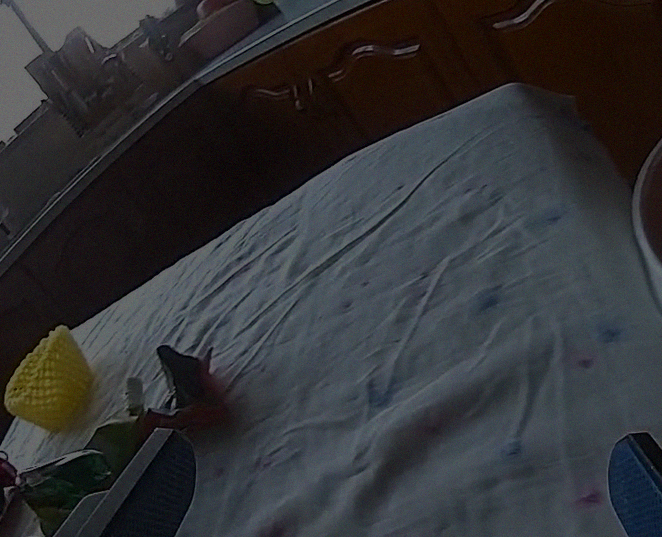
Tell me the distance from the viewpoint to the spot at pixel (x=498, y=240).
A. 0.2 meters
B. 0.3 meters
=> B
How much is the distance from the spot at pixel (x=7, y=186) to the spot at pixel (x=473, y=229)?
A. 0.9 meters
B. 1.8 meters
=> B
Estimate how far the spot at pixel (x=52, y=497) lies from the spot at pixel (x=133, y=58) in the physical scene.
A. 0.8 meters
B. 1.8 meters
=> B
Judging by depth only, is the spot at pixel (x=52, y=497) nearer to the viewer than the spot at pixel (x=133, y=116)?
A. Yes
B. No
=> A
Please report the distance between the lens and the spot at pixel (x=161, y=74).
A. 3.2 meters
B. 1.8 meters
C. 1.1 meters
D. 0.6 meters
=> B
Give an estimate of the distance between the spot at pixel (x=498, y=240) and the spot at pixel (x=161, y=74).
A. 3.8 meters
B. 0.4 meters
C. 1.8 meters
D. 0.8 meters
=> C
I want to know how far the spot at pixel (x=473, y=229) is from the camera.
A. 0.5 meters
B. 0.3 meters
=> B
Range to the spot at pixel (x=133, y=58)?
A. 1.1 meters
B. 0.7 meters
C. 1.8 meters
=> C
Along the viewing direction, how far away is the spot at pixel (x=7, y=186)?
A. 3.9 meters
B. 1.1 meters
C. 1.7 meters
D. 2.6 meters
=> C
